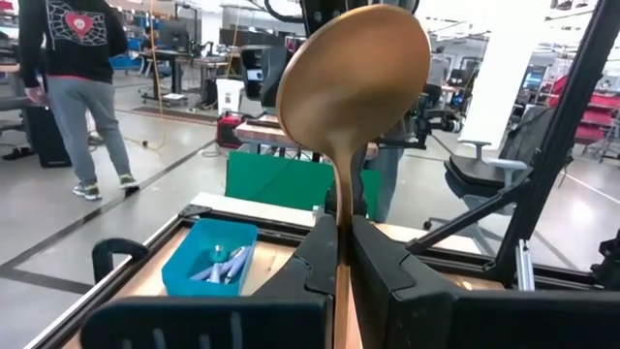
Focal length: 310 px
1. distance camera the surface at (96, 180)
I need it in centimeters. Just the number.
256.5
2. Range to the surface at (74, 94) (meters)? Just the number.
2.201
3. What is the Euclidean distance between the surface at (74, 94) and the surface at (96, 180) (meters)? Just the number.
0.721
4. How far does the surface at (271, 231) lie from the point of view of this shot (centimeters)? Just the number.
74.2
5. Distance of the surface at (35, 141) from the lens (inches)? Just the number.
113.5
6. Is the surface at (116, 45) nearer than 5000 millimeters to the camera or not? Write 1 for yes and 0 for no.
1
